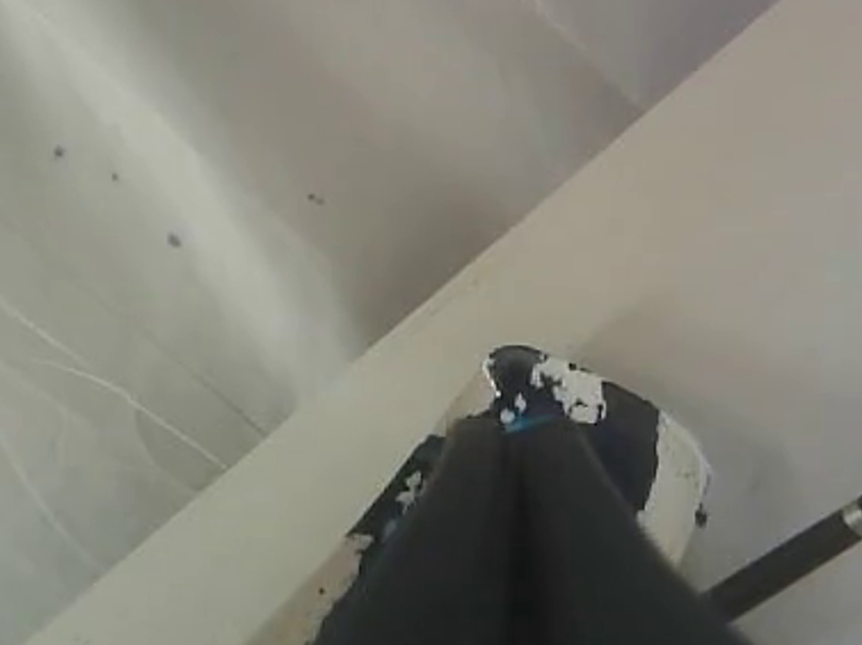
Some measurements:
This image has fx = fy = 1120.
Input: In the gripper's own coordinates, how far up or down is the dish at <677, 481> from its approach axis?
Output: For the arm to point straight at the dish at <677, 481>, its up/down shift in the tool frame is 6.5 inches down.
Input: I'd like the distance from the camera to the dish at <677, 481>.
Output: The camera is 16.3 inches from the dish at <677, 481>.
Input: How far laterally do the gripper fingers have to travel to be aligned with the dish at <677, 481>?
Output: Estimate: 2.7 inches right.
